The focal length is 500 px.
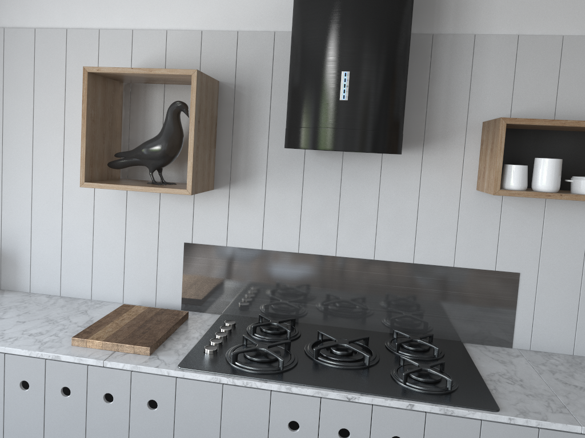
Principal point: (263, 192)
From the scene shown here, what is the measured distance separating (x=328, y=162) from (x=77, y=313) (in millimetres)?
1197

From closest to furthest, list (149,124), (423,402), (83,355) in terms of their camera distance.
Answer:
1. (423,402)
2. (83,355)
3. (149,124)

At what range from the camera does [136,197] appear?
2.19 meters

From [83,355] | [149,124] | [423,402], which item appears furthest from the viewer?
[149,124]

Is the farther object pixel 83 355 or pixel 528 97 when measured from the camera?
pixel 528 97

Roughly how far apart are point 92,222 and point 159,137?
57cm

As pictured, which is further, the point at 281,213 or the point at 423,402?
the point at 281,213

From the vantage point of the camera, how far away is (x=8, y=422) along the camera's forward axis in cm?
173

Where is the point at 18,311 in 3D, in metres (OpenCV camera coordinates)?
(-1.00, 0.49, 2.07)

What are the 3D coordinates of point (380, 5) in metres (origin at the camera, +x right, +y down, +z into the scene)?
(0.36, -0.58, 1.58)

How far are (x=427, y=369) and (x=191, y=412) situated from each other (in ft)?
2.51

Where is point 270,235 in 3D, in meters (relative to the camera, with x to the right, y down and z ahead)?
(0.03, 0.18, 2.10)

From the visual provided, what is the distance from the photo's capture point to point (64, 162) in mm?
2242

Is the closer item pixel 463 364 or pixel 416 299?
pixel 463 364

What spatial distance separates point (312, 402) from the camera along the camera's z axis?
153cm

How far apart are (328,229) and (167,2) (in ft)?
3.81

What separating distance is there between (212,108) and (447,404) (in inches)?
52.5

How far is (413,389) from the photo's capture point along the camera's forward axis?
1547 mm

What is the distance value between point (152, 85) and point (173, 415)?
1295 millimetres

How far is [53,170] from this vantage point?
225 centimetres

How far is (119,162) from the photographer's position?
6.62ft

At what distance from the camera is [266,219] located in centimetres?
210

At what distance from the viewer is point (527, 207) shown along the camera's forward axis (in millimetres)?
1909
